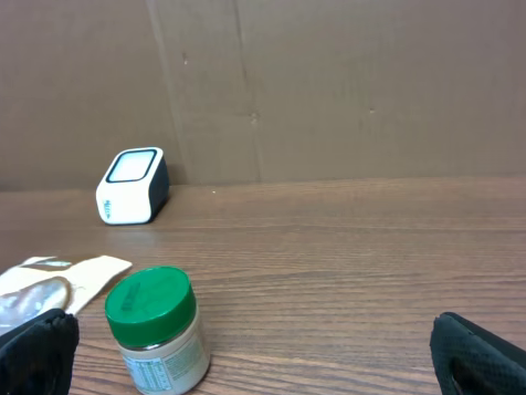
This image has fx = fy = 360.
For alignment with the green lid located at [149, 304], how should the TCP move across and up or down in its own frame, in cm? Left by 8.2 cm, down by 10.9 cm.
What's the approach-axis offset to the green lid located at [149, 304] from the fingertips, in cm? 13.4 cm.
